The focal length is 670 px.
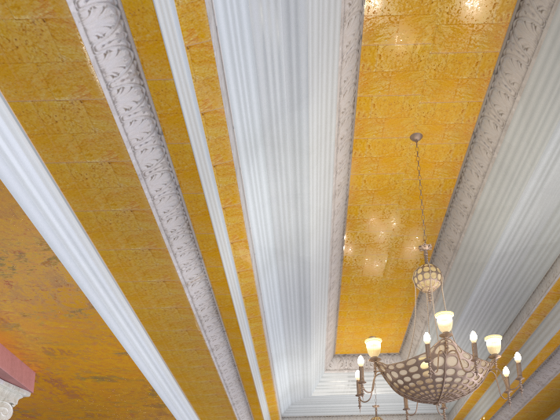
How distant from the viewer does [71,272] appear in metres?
3.48

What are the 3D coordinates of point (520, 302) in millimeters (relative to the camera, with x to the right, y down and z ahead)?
(2257, 844, 6246)

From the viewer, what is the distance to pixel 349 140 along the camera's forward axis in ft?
17.3

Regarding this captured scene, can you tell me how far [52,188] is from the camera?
3.09 meters

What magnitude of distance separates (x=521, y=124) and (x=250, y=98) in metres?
1.87

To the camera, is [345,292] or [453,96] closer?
[453,96]

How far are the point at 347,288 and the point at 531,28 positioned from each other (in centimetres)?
371

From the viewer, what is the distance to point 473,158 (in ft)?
17.7

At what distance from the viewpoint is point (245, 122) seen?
424 centimetres

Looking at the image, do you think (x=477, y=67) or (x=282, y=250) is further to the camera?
(x=282, y=250)

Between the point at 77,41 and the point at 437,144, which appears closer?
the point at 77,41

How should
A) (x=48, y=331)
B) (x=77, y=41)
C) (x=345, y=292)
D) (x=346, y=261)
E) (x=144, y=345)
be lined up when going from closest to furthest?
(x=77, y=41) → (x=48, y=331) → (x=144, y=345) → (x=346, y=261) → (x=345, y=292)

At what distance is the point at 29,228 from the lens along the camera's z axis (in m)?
3.12

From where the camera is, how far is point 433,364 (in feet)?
13.2

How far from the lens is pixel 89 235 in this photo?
13.9ft

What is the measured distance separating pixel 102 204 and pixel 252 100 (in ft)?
3.43

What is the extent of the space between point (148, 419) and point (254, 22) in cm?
358

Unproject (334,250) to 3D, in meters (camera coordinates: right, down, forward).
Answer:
(0.52, 0.38, 6.44)

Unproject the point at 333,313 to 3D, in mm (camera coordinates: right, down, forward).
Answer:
(614, 1172, 7736)

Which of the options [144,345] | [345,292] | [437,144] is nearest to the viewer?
[144,345]

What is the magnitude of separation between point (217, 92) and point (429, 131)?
6.90 ft

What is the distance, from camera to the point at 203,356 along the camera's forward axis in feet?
19.7

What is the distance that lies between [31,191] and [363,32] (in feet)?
7.83
